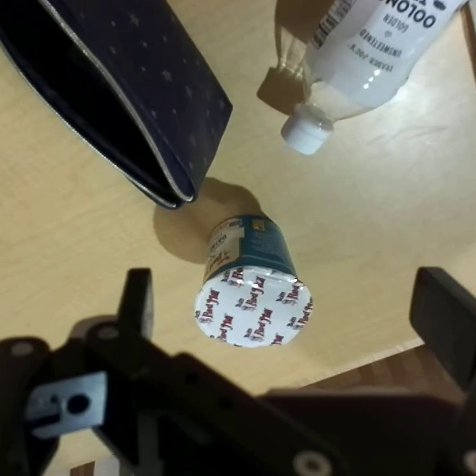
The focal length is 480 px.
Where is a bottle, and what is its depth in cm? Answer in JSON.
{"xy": [375, 34], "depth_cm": 27.9}
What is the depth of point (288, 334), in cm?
41.0
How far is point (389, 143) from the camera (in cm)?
39.0
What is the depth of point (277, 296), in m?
0.38
